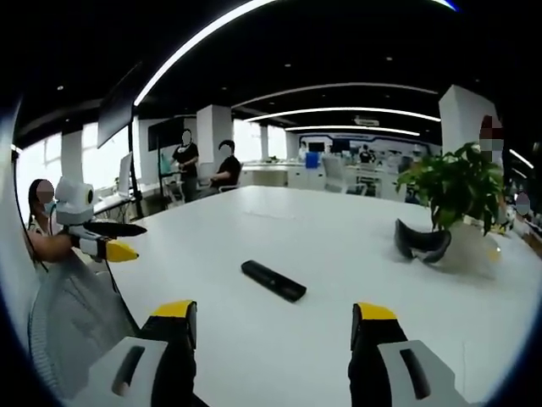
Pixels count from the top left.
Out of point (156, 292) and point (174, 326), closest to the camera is point (174, 326).
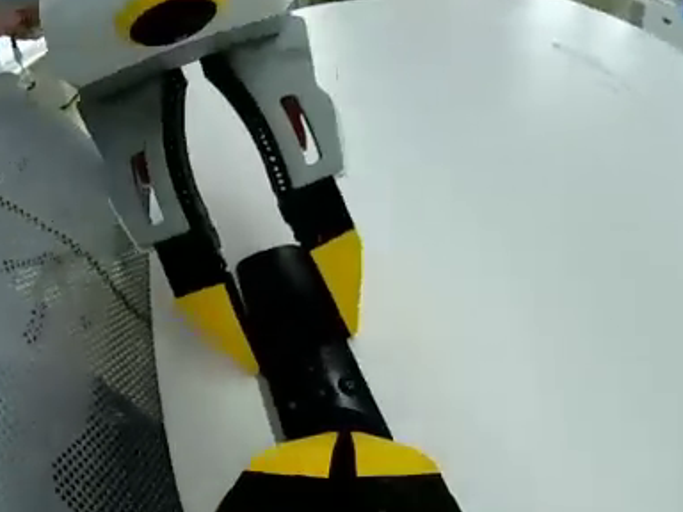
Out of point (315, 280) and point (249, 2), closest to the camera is point (249, 2).
